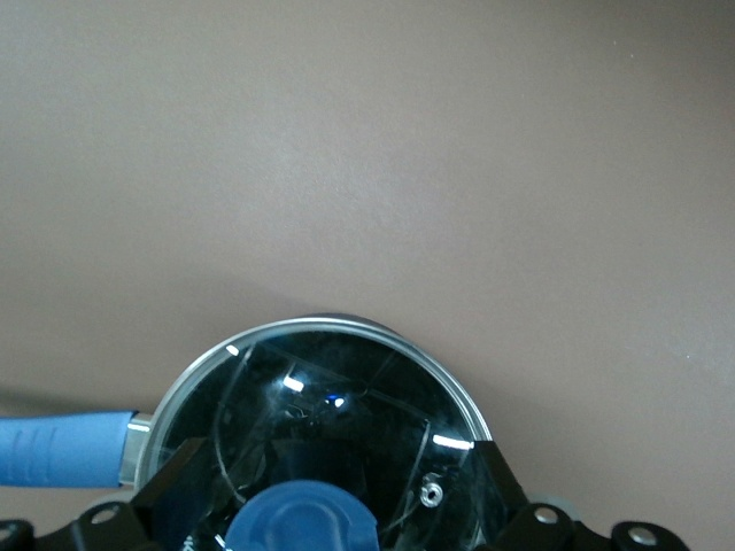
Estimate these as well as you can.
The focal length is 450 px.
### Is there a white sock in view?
No

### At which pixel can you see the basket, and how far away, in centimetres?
Not in view

### I want to know how far the blue knob is from the camera. Roughly is fine.
16 cm

### I want to know how far the surface at 548,317 is from the surface at 679,490. Roughly is fine.
15 cm

### How far from the surface at 78,164 is the surface at 94,71? Roughly is fine.
6 cm

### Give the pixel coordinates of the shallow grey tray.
Not in view

